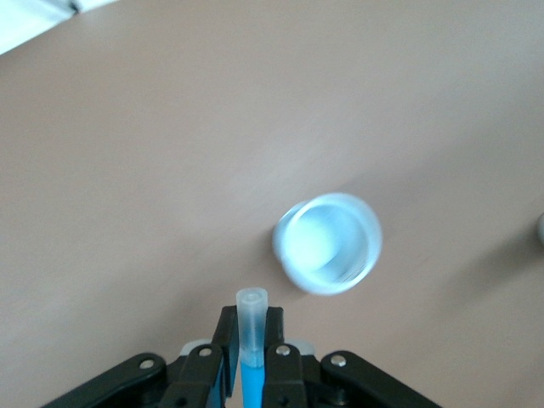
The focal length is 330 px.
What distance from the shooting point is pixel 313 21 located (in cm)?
41.6

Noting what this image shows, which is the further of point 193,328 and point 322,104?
point 322,104

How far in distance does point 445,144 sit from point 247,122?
25.9 centimetres

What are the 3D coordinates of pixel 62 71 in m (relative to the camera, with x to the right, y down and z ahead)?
(-0.249, -0.157, 0.384)

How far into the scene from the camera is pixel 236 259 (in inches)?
15.58

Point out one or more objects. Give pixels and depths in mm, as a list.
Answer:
- blue cup [327,242]: 396 mm

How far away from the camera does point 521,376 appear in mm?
424

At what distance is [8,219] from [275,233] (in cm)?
30.7

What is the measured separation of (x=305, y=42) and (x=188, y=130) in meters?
0.185

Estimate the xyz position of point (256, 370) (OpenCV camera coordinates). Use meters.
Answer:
(-0.008, 0.079, 0.156)

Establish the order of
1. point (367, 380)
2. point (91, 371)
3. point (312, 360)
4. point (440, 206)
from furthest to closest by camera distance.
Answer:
point (440, 206), point (91, 371), point (312, 360), point (367, 380)

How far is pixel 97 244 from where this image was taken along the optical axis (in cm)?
38.1

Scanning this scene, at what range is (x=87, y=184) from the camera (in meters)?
0.382

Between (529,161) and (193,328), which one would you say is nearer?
(193,328)

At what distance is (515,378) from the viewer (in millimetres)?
423

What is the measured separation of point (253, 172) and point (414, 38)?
27.7 cm

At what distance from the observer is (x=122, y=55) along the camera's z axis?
15.41 inches

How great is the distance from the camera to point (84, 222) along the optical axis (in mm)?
380
